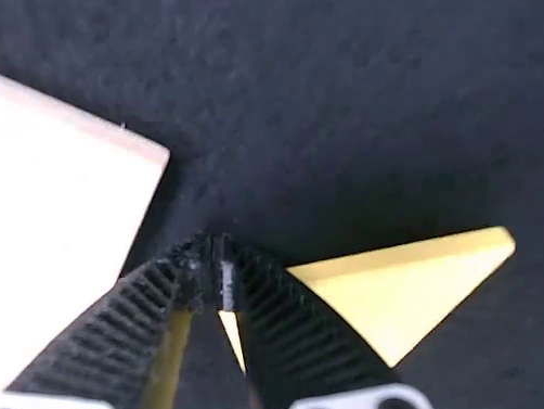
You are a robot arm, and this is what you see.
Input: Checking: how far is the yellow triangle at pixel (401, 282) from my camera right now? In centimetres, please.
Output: Maybe 12.0 centimetres.
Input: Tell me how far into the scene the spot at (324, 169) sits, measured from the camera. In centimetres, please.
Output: Approximately 11.1 centimetres.
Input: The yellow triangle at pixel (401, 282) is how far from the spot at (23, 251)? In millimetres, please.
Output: Somewhere around 93 millimetres.
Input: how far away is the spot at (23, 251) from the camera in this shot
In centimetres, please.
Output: 12.0 centimetres, roughly.
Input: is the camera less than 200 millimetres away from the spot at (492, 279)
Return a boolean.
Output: true
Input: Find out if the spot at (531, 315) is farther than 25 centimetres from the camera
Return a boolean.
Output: false
